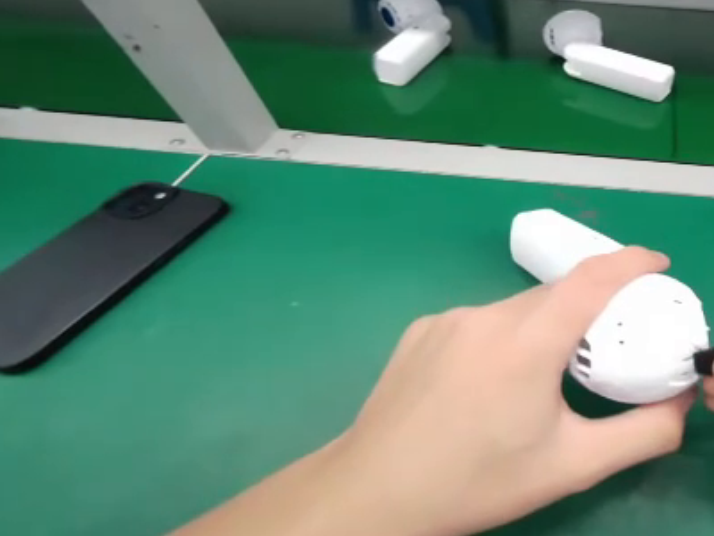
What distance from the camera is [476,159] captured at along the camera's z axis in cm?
41.1

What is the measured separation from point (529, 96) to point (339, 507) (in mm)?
443

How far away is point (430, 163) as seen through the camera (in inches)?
16.35

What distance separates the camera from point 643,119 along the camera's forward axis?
45.7 cm

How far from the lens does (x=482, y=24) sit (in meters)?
1.193

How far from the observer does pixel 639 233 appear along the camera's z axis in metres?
0.356

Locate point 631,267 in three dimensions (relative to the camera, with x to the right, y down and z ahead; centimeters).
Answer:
(10.5, 0.7, 22.0)

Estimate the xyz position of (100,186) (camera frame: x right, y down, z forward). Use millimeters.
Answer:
(-169, -82, 488)

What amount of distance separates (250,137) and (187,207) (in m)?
0.084

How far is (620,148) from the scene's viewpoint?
0.453m

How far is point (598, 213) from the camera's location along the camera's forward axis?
367 millimetres

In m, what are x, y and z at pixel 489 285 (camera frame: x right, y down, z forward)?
(0.075, 0.019, 0.360)

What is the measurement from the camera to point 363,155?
44.6 cm

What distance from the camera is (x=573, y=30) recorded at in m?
0.456
